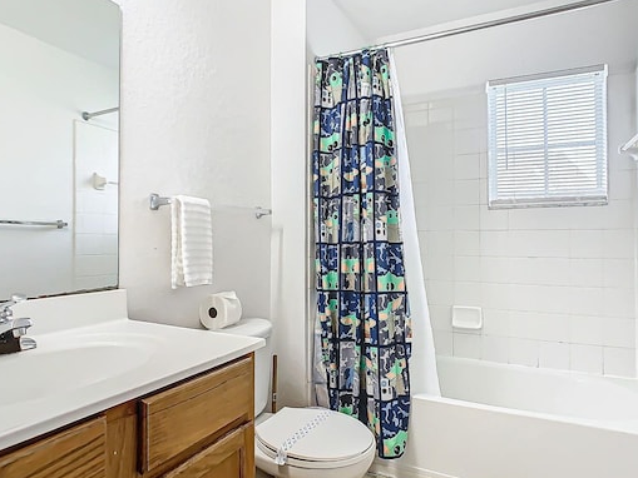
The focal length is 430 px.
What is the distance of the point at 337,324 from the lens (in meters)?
2.04

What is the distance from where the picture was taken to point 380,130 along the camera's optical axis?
6.58ft

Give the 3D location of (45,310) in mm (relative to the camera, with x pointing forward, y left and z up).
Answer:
(1182, 735, -195)

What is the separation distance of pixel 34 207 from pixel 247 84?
3.77ft

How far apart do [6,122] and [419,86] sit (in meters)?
2.30

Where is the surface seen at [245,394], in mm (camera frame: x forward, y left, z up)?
(1102, 187, -398)

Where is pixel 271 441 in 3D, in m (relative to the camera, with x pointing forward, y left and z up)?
(1.53, 0.17, -0.72)

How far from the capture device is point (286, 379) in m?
2.12

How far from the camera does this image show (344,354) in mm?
2020

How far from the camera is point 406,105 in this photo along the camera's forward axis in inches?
111

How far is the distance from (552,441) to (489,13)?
232cm

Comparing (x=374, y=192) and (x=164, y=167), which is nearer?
(x=164, y=167)

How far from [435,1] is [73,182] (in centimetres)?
213

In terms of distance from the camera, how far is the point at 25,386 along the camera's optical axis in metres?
0.93

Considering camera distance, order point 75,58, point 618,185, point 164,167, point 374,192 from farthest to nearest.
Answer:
point 618,185 > point 374,192 > point 164,167 > point 75,58

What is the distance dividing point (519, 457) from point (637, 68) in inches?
80.4

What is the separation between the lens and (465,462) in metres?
1.90

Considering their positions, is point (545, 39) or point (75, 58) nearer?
point (75, 58)

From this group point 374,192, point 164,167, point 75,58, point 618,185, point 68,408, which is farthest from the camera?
point 618,185

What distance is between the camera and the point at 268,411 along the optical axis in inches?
76.7

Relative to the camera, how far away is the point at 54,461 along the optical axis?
2.18ft

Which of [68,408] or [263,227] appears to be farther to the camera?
[263,227]

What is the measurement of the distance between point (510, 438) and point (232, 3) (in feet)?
7.38
